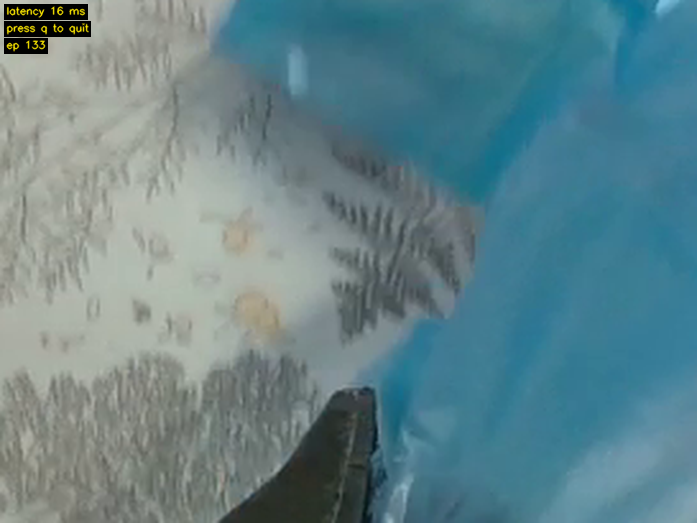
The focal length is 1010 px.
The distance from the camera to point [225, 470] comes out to 13.2 inches.
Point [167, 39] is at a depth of 14.1 inches.
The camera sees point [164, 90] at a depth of 13.9 inches.
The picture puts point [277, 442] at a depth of 13.5 inches.
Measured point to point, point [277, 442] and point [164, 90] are 5.1 inches apart.
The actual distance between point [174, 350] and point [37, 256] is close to 2.1 inches.
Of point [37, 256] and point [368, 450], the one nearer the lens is point [368, 450].
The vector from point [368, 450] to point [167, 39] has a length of 10.7 inches.
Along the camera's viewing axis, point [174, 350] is 13.3 inches out.
